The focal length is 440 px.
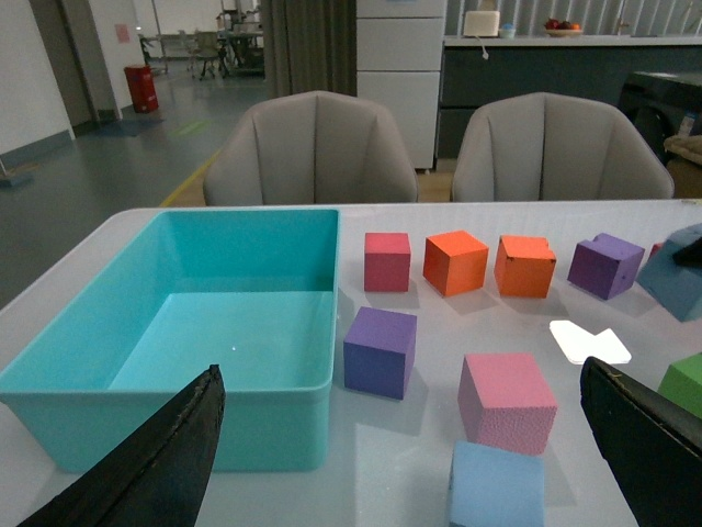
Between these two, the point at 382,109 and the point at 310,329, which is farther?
the point at 382,109

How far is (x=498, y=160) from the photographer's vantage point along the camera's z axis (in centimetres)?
102.5

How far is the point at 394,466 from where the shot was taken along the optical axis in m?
0.362

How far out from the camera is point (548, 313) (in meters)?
0.543

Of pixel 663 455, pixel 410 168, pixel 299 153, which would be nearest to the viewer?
pixel 663 455

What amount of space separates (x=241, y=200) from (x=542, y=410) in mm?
822

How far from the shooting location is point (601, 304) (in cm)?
55.7

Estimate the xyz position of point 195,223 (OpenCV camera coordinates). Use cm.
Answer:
(-20.3, -6.1, 57.2)

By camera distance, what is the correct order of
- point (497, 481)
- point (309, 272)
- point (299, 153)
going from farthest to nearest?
point (299, 153) → point (309, 272) → point (497, 481)

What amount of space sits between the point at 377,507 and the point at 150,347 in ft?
1.009

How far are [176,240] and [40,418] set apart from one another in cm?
30.9

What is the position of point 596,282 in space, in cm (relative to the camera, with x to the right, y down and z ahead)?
(31.8, 1.6, 56.4)

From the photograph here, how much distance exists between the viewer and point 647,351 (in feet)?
1.575

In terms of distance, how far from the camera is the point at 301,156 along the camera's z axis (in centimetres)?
104.9

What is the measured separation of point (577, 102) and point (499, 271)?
69.7cm

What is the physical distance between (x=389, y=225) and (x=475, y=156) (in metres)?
0.344

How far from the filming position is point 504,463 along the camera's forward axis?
291mm

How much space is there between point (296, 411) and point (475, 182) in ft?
2.618

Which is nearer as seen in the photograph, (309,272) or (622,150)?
(309,272)

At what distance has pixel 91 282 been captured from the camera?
417 mm

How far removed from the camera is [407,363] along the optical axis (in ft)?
1.335

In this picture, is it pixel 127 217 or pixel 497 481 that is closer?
pixel 497 481

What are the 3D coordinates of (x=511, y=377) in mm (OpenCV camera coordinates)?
(132, 88, 358)
